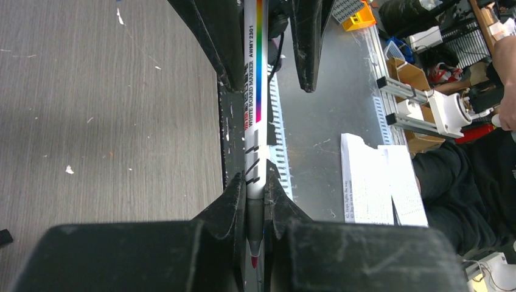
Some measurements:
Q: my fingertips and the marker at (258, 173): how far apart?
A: about 3.0 centimeters
